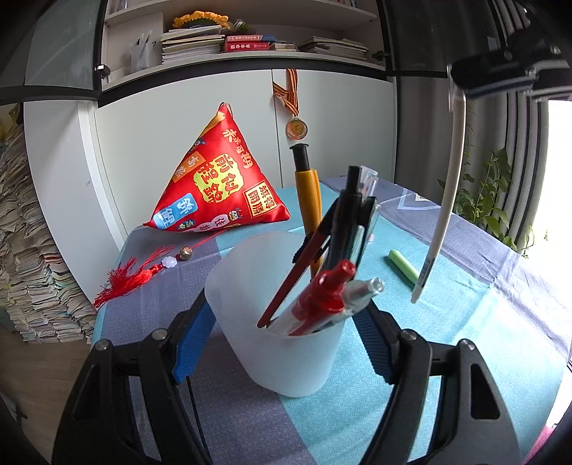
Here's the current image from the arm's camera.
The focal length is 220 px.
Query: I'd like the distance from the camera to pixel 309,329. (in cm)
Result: Approx. 7.4cm
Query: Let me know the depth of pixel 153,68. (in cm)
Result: Approx. 37.5cm
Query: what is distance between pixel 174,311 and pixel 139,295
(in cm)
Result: Approx. 6.3cm
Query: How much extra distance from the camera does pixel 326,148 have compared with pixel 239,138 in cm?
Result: Approx. 39.5cm
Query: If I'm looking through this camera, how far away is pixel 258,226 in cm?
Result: Approx. 33.2cm
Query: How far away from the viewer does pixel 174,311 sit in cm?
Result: Approx. 19.2cm
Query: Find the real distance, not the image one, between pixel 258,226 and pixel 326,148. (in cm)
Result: Approx. 47.7cm
